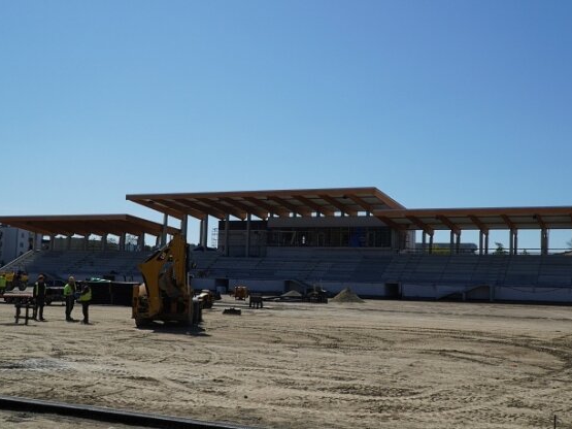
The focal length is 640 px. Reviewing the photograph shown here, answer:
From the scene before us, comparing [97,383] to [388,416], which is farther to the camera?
[97,383]

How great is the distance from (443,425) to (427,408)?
105 cm

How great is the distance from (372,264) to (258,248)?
613 inches

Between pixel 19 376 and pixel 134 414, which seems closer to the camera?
pixel 134 414

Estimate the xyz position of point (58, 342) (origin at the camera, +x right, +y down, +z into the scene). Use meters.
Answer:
(-6.09, 3.44, 17.53)

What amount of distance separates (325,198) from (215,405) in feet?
180

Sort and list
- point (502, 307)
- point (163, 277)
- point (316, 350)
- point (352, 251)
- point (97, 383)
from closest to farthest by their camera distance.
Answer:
1. point (97, 383)
2. point (316, 350)
3. point (163, 277)
4. point (502, 307)
5. point (352, 251)

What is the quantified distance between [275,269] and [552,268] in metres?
26.9

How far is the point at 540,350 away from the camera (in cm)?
1737

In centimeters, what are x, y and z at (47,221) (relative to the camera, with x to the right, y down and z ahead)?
(-2860, 81, 7882)

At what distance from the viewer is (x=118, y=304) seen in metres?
36.7

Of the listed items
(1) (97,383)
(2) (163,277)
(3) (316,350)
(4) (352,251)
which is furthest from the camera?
(4) (352,251)

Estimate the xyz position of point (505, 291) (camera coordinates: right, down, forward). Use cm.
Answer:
(1863, 652, 5390)

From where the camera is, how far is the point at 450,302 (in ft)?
166

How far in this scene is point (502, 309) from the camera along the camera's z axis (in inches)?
1644

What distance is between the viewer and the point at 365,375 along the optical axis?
1261 centimetres

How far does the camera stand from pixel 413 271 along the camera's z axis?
60375mm

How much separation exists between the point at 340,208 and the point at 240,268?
1234 cm

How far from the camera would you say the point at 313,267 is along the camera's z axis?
2579 inches

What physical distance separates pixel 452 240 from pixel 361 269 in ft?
35.9

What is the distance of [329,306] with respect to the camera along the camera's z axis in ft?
137

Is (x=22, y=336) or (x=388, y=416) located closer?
(x=388, y=416)

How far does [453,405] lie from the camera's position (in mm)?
9873
